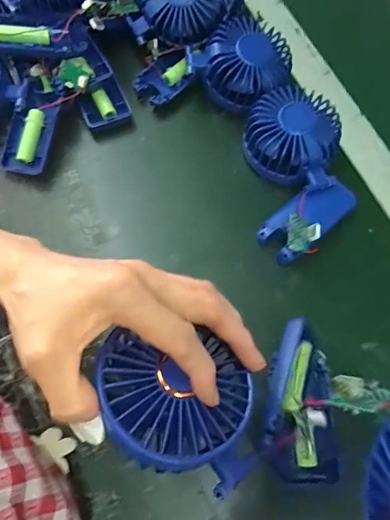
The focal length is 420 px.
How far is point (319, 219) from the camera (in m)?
0.363
